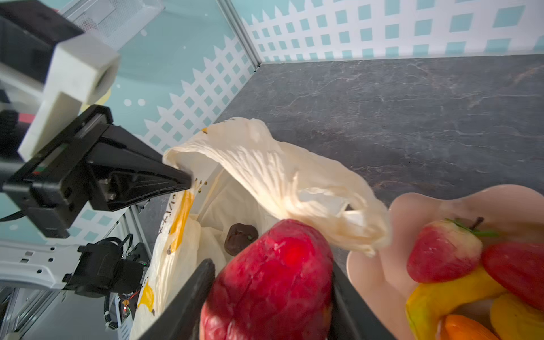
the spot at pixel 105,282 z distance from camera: 37.2 cm.
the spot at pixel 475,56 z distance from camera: 37.0 cm.
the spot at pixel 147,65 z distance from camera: 61.4 cm.
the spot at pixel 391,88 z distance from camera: 42.7 cm.
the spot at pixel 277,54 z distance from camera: 75.1 cm.
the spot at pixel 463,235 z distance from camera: 19.4 cm.
